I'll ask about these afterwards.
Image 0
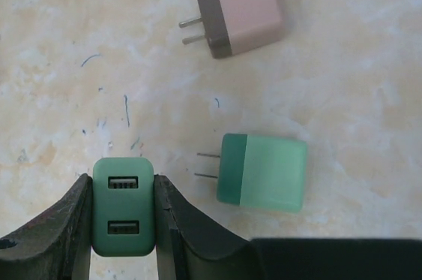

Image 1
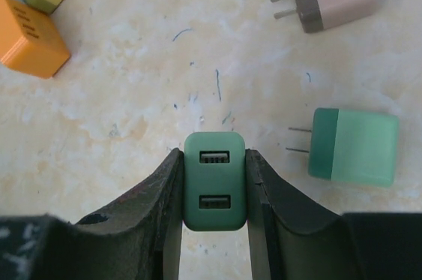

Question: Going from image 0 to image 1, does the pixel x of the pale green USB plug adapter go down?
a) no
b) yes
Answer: a

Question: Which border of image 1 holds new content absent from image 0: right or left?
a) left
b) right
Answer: a

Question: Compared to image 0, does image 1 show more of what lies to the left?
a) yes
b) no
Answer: a

